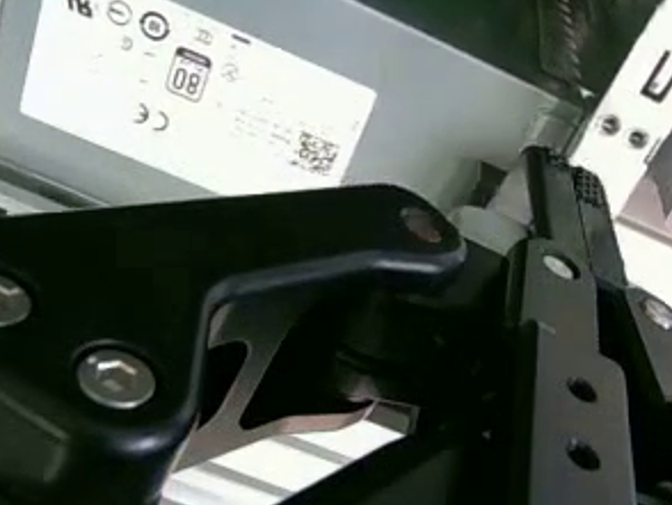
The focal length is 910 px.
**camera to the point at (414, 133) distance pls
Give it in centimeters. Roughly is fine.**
Roughly 22 centimeters.

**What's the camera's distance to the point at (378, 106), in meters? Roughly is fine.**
Roughly 0.22 meters.

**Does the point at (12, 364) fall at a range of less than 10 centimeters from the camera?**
Yes.

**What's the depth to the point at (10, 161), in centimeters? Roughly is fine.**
Roughly 24 centimeters.

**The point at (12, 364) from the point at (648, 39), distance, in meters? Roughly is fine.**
Roughly 0.15 meters.

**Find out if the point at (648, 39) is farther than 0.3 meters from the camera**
No.

